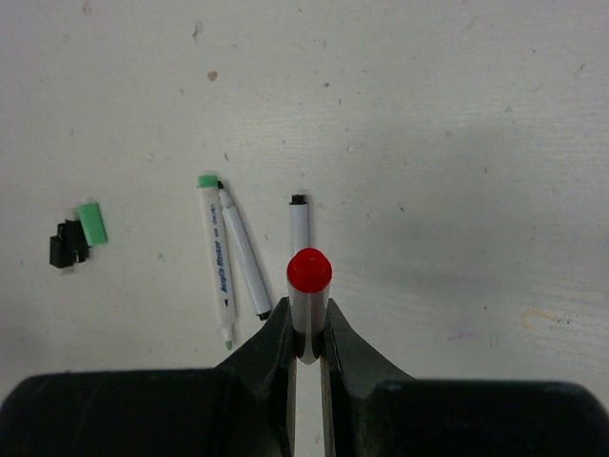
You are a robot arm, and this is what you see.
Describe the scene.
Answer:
A black gripper holds a white marker with a red end above a marked, pale surface. Other white markers with green or black ends lie nearby, and small black and green pieces sit off to the left.
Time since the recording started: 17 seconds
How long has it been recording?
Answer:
17 seconds
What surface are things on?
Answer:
A scuffed, whitish flat surface
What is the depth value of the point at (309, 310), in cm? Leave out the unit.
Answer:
10.2
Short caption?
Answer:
Gripper holding a red-tipped marker
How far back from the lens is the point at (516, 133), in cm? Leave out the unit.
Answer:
16.6
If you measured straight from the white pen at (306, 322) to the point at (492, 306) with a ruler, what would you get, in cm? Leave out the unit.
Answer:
11.8
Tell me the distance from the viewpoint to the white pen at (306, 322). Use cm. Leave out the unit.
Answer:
10.7
